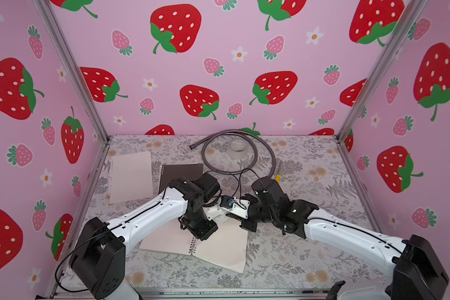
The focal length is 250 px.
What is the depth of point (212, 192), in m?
0.698
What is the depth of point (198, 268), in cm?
84.5
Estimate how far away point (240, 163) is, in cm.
113.8
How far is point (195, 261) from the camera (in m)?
0.861
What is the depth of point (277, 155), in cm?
116.8
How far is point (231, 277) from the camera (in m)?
0.827
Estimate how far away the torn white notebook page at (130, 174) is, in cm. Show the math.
True span ≈ 18.0 cm
Edges: (110, 175), (151, 174)
Apparent span = √((151 - 110)² + (175 - 174)²) = 41 px
Distance from the camera = focal length × true span / apparent span = 250 × 18.0 / 41 = 109.8 cm
